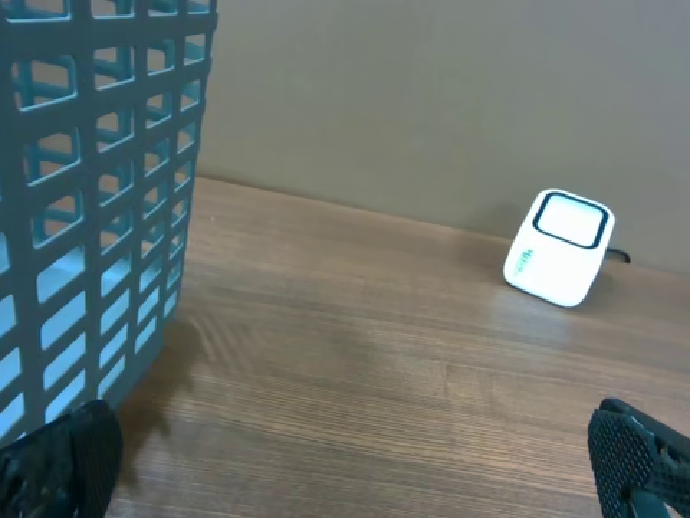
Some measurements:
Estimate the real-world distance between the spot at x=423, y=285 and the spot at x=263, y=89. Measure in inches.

12.2 in.

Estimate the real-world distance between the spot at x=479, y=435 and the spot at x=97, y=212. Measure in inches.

10.9 in.

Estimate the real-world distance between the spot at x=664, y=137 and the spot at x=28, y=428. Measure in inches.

25.9 in.

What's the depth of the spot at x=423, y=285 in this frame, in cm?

48.9 cm.

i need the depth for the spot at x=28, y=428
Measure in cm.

18.8 cm.

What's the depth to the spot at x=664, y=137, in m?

0.544 m.

